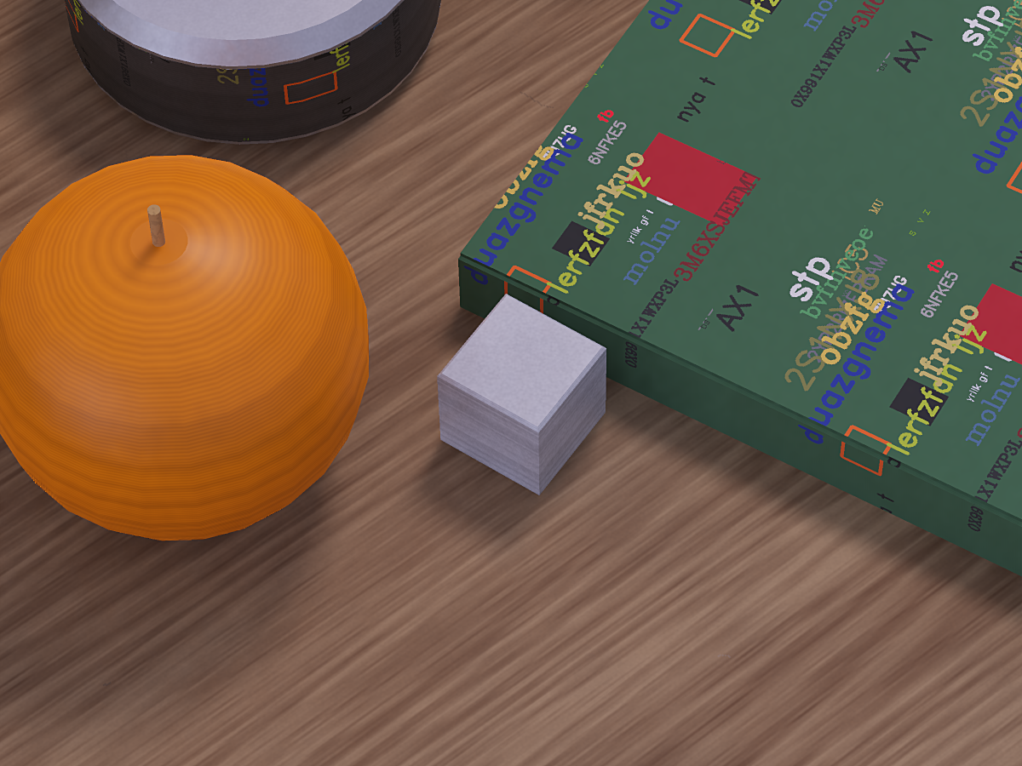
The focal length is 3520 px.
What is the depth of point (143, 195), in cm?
68.6
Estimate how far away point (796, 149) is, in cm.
75.5
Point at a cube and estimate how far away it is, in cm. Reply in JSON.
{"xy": [522, 393], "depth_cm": 71.3}
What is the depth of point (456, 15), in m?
0.802
